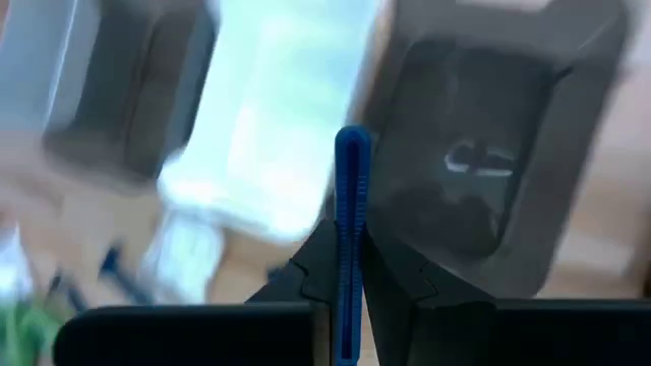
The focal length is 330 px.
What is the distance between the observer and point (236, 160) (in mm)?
330

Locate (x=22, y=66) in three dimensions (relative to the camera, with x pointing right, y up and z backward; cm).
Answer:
(-35.2, 13.4, -38.5)

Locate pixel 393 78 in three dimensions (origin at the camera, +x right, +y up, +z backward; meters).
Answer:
(0.061, 0.091, -0.294)

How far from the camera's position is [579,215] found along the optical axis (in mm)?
251

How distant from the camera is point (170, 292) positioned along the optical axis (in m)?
0.351

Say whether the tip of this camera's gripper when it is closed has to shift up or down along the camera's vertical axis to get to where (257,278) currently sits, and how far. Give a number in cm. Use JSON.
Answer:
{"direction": "down", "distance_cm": 7.6}

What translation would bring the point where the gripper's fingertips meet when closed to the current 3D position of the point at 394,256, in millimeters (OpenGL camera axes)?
(6, 0, 29)

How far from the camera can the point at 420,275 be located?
7.0 cm

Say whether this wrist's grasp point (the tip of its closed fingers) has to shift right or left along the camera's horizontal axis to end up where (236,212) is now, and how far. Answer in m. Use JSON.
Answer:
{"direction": "left", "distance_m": 0.080}

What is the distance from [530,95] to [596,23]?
67mm

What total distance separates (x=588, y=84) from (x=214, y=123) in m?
0.308

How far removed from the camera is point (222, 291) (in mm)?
335

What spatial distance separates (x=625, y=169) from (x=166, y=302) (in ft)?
1.407

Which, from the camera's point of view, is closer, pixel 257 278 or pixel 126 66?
pixel 257 278

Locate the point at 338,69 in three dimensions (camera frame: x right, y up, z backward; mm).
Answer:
(13, 103, -307)

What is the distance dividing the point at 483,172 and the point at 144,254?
351 mm

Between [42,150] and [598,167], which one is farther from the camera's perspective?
[42,150]

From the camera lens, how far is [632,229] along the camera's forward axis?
241mm

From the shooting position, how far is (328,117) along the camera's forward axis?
30.9cm

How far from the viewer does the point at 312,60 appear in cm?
31.5

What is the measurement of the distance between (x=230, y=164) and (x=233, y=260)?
0.318ft

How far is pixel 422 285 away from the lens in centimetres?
6.6

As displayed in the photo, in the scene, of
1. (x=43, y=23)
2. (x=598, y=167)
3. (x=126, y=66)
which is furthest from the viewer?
(x=43, y=23)

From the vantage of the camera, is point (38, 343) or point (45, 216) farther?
point (45, 216)

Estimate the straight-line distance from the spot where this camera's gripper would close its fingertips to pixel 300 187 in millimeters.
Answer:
206

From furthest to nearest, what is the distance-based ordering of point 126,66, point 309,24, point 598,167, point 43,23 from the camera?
point 43,23 → point 126,66 → point 309,24 → point 598,167

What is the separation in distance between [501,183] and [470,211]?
3.3cm
